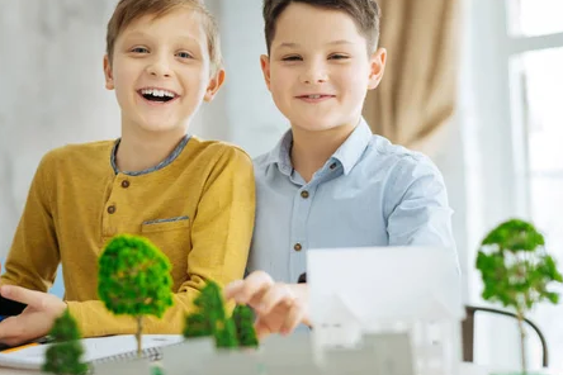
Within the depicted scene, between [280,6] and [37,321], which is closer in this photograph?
[37,321]

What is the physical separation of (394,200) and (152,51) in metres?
0.50

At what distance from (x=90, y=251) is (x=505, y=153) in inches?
76.3

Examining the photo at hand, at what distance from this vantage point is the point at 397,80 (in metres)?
3.10

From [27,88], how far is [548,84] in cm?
182

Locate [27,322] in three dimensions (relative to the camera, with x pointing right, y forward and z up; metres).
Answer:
(-0.36, 1.21, -0.19)

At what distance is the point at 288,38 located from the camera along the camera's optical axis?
150 cm

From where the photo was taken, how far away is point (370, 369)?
69cm

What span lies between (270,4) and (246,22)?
2194 millimetres

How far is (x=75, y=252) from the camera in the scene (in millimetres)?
1544

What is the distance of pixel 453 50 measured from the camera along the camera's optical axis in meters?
2.99

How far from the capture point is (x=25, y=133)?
119 inches

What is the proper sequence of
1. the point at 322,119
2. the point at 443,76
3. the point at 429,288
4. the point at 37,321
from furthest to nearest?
the point at 443,76 > the point at 322,119 > the point at 37,321 > the point at 429,288

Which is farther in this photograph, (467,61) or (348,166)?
(467,61)

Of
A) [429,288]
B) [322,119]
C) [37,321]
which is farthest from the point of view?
[322,119]

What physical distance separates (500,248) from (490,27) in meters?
2.39

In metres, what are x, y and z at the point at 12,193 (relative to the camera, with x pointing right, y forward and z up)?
(-0.94, 2.99, -0.02)

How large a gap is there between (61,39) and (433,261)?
2624 millimetres

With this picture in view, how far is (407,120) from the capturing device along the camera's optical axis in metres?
3.06

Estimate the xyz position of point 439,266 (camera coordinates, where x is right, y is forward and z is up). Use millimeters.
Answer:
(152, 836, -76)

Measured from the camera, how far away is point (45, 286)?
5.38 feet

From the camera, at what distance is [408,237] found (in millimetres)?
1353

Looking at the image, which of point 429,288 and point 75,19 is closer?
point 429,288
